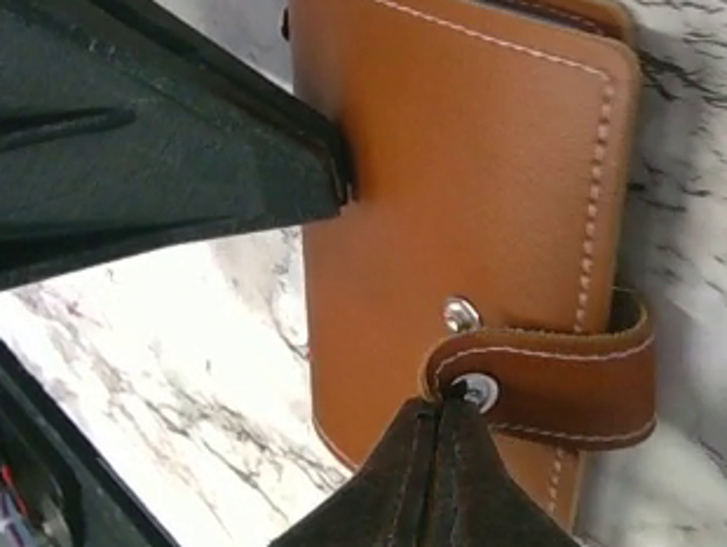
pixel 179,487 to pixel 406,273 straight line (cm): 21.7
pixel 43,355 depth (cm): 43.4
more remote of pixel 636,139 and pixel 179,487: pixel 179,487
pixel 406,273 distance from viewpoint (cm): 16.4
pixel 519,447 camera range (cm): 15.4
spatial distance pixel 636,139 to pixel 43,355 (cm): 35.6
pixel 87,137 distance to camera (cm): 15.5
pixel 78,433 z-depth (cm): 45.7
